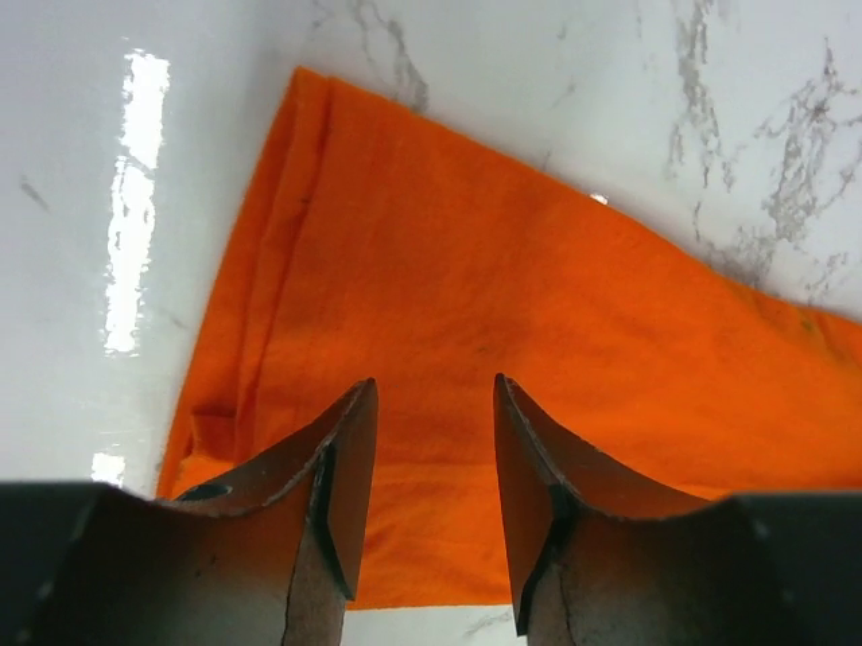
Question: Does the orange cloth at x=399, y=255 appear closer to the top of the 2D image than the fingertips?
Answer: Yes.

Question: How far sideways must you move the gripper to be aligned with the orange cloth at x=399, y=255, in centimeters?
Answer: 1.0 centimeters left.

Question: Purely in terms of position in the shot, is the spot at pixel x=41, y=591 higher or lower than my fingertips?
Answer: Lower.

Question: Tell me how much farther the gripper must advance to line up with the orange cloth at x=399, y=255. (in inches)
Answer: 1.6 inches.

